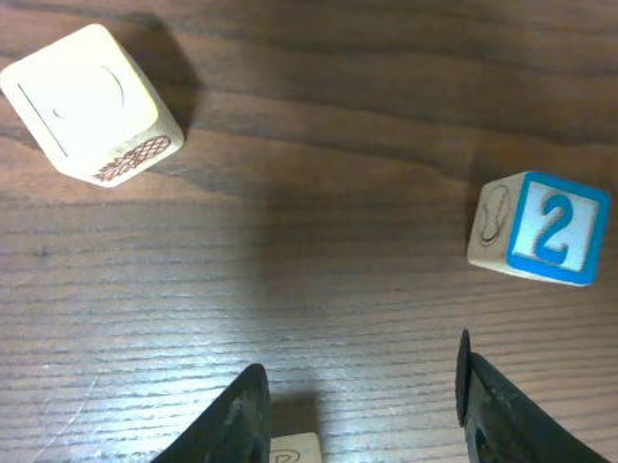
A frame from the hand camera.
Is the cube located at [295, 450] the wrong answer to 'which is more to the left in this image, the cube located at [295, 450] or the block located at [80, 92]?'
yes

After a 90-degree clockwise rotation of the image, is the block located at [80, 92] positioned above or below the cube located at [295, 450]?
above

